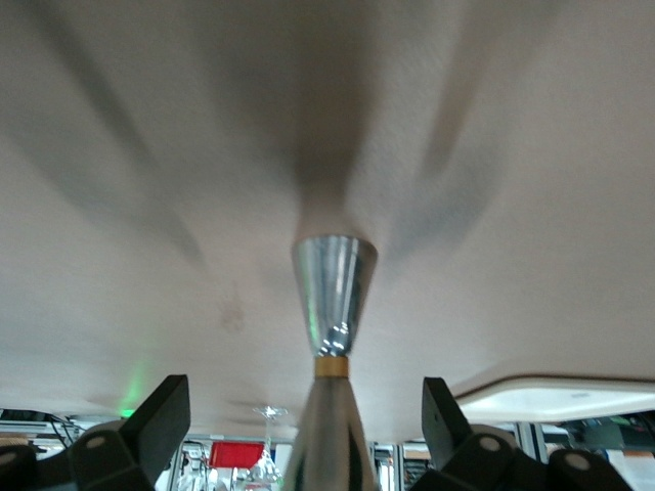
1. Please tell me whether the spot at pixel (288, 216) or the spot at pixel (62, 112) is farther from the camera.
spot at pixel (288, 216)
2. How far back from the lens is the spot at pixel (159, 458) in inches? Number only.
4.9
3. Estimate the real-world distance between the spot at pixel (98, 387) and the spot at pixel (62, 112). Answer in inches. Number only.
22.9
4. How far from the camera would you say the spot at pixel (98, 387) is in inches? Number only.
22.6
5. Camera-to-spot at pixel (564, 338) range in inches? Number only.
11.3
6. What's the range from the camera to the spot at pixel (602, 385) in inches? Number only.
16.2
